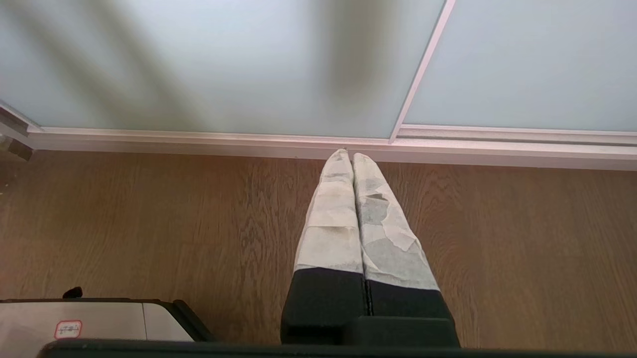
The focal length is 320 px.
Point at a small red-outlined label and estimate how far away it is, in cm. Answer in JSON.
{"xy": [69, 327], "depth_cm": 43.0}
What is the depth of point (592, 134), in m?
0.739
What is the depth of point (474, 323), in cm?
70.6
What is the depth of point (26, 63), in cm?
54.7
